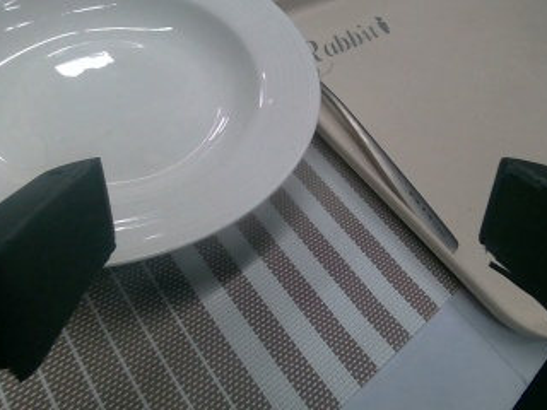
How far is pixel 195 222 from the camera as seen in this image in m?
0.144

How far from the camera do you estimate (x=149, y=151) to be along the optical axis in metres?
0.190

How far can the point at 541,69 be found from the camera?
0.970ft

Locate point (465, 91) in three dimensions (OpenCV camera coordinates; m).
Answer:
(0.139, -0.082, 0.267)

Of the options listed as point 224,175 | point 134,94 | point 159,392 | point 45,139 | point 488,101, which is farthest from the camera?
point 488,101

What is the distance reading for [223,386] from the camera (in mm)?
144

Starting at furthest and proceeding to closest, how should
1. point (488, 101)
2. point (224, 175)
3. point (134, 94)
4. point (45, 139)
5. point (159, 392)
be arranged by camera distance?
point (488, 101)
point (134, 94)
point (45, 139)
point (224, 175)
point (159, 392)

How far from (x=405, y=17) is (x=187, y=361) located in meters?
0.299

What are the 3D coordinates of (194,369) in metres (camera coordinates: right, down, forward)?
(-0.031, 0.065, 0.145)

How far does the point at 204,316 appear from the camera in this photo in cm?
15.7

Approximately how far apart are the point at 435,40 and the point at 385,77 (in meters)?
0.069

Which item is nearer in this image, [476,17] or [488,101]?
[488,101]

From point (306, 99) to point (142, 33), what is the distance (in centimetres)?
11.8

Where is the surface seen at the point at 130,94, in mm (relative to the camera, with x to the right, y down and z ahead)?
(-80, -62, 207)

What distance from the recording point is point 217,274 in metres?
0.168

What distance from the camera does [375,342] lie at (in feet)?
0.541

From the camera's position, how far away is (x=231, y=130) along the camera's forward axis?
0.641 ft

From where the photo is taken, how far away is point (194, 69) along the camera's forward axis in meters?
0.222

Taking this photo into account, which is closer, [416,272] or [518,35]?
[416,272]

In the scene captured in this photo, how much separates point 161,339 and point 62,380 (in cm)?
3.7

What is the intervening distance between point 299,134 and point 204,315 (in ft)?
0.305

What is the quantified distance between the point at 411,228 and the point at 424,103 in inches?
4.00

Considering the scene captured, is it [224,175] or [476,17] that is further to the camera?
[476,17]
